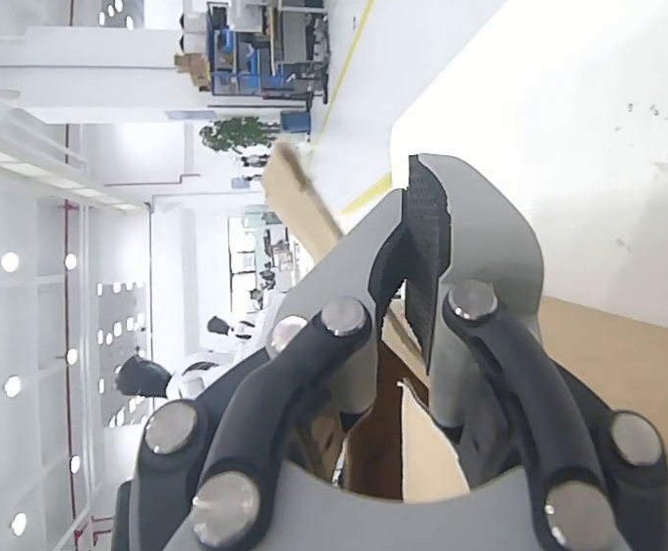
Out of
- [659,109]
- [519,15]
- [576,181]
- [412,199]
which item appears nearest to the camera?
[412,199]

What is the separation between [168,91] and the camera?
5534mm

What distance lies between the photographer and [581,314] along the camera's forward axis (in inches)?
12.11

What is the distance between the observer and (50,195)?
288.73 inches

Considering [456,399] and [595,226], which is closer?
[456,399]

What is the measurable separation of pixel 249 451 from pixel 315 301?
32 mm

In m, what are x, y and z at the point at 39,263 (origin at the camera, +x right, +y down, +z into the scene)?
(-4.085, -0.192, 7.188)

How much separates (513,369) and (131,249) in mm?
8371

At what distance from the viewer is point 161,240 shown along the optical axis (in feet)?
25.004

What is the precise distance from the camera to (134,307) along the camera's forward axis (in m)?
7.871

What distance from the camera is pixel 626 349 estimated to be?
21.9cm

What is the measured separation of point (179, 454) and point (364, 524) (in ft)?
0.096

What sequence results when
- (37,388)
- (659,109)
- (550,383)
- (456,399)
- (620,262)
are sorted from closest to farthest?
(550,383), (456,399), (659,109), (620,262), (37,388)

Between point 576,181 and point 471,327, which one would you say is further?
point 576,181

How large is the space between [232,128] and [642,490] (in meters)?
6.677

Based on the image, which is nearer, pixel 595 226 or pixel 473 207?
pixel 473 207

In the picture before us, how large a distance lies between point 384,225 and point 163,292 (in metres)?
8.009

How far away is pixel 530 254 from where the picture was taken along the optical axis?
0.301 ft

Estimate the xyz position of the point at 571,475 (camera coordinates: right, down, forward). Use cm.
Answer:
(3.1, 2.7, 6.2)

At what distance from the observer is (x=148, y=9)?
642.8cm

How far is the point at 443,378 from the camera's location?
0.092 metres

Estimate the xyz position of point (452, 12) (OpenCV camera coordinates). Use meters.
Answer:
(0.487, -1.132, 1.827)

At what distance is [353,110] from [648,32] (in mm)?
4155
